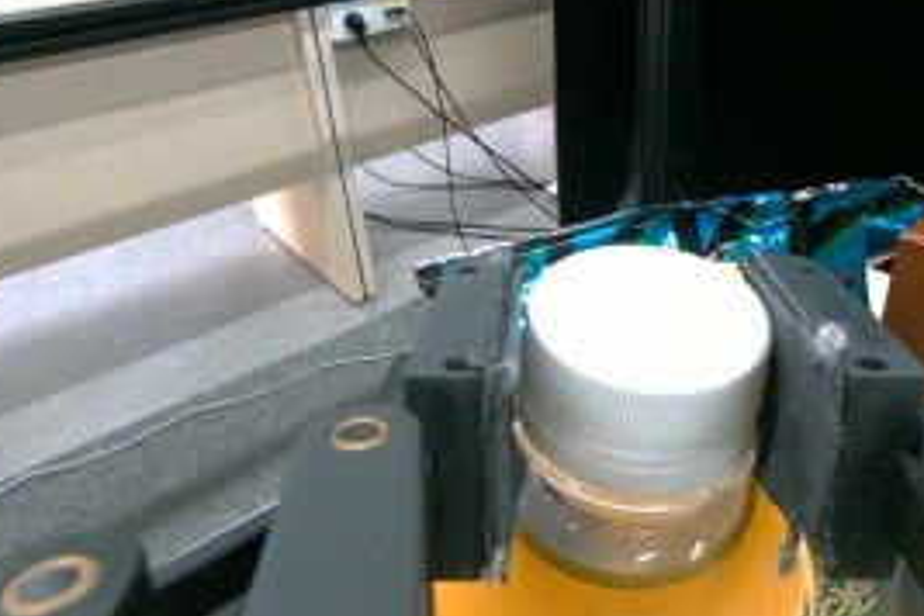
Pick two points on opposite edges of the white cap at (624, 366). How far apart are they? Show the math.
True size ≈ 2.6 cm
Edge pixels: (524, 352), (760, 386)
Size in the image = sqrt((760 - 524)^2 + (386 - 352)^2) = 238 px
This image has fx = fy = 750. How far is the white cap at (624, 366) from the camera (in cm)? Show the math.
Distance = focal length * true size / size in the image = 750 * 2.6 / 238 = 8.2 cm
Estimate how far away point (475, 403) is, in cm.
7.4
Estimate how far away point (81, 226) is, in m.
1.27
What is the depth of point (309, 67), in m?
1.43
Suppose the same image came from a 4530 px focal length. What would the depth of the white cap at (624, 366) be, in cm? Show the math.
Distance = focal length * true size / size in the image = 4530 * 2.6 / 238 = 49.5 cm
